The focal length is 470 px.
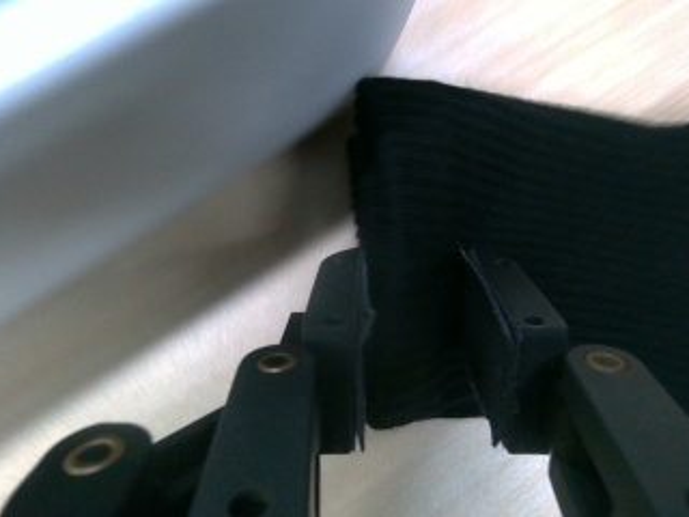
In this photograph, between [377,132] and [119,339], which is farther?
[119,339]

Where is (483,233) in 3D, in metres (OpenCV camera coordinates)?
(0.030, -0.005, 0.099)

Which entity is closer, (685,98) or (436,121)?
(436,121)

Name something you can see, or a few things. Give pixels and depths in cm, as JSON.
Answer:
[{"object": "sock", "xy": [580, 227], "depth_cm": 10.5}]

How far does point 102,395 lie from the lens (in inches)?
4.56

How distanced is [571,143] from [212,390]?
0.105 m

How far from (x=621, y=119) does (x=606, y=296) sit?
50 millimetres

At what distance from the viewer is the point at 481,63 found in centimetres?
12.6

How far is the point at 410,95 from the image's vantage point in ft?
0.308

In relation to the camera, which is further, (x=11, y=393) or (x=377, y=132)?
(x=11, y=393)

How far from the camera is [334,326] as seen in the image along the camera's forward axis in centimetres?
7.4

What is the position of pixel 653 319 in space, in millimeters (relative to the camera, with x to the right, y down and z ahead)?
(74, 15, 107)

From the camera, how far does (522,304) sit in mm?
77

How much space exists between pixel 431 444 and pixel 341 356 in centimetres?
6.4

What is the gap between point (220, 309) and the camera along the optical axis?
119 millimetres

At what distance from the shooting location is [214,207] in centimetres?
12.0

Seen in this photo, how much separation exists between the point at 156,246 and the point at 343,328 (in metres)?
0.067

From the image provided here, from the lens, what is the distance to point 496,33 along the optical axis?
0.416 ft
